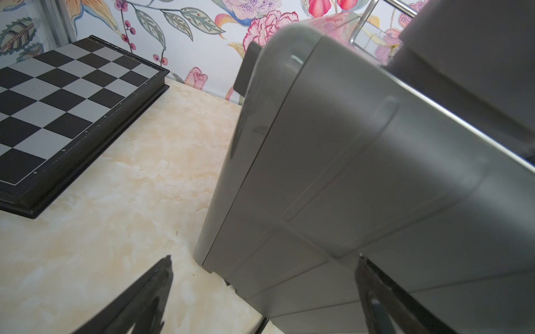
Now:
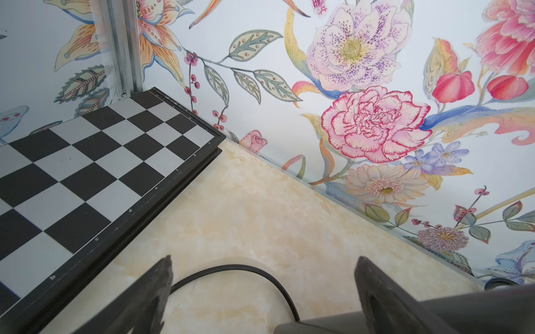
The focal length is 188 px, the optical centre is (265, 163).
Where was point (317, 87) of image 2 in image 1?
[233, 18]
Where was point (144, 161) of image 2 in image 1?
[103, 87]
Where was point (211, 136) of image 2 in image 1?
[157, 71]
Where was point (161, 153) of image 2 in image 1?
[116, 82]
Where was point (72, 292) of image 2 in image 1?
[78, 167]
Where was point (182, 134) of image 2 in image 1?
[131, 70]
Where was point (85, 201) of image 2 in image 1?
[66, 112]
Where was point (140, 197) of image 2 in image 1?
[109, 109]
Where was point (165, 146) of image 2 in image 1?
[118, 78]
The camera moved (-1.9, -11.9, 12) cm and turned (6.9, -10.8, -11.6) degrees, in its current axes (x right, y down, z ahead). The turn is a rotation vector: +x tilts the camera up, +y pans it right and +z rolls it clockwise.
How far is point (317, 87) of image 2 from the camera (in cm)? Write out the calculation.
Match in image 1: (233, 18)
Lens distortion: small, but non-square pixels can throw off triangulation
Estimated depth: about 29.4 cm
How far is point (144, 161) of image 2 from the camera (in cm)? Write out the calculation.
Match in image 1: (103, 87)
Lens distortion: small, but non-square pixels can throw off triangulation
Estimated depth: about 24.6 cm
